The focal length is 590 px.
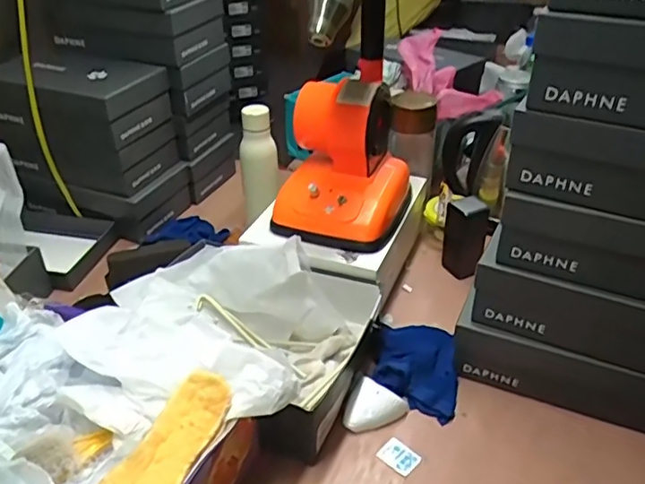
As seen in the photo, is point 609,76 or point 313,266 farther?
point 313,266

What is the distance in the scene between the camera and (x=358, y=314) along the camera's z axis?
2.869 ft

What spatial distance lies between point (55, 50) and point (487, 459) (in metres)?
0.987

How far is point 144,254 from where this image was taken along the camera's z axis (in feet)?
2.913

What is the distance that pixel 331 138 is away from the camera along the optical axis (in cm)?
88.2

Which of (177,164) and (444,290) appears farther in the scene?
(177,164)

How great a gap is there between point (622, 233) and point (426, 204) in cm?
47.6

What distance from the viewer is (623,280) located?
2.115 ft

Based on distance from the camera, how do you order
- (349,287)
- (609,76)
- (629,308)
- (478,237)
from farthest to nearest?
1. (478,237)
2. (349,287)
3. (629,308)
4. (609,76)

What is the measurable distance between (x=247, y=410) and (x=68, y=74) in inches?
27.42

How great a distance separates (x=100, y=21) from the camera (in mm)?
1028

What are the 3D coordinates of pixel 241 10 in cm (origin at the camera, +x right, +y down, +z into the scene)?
(-36.1, -103.1, 262.0)

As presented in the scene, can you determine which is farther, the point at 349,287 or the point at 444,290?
the point at 444,290

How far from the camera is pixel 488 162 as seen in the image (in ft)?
3.539

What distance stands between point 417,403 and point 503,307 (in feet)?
0.555

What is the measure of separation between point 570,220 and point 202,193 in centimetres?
76.4

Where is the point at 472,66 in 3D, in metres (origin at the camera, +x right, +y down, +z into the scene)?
(0.343, -0.400, 1.345)

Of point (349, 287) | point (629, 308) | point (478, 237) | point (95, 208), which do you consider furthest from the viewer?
point (95, 208)

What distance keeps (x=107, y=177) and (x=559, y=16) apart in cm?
75.5

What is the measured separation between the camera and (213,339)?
0.644 meters

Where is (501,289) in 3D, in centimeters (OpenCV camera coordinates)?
(21.9, 5.8, 72.2)

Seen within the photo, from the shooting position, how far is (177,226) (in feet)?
3.464

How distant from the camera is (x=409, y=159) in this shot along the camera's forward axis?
1043 mm
